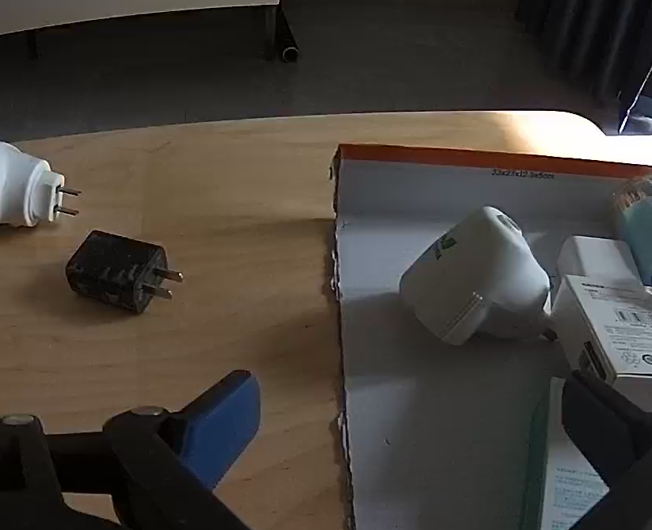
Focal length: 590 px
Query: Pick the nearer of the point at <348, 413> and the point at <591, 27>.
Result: the point at <348, 413>
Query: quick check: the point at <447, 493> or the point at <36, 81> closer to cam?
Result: the point at <447, 493>
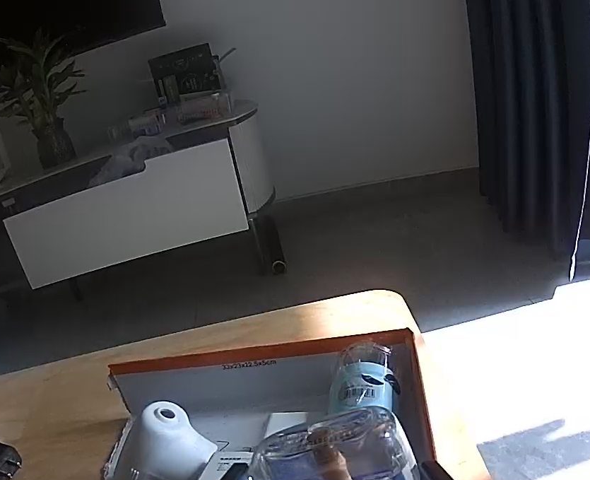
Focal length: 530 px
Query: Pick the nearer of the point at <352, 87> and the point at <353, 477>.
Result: the point at <353, 477>
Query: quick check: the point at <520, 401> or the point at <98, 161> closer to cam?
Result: the point at <520, 401>
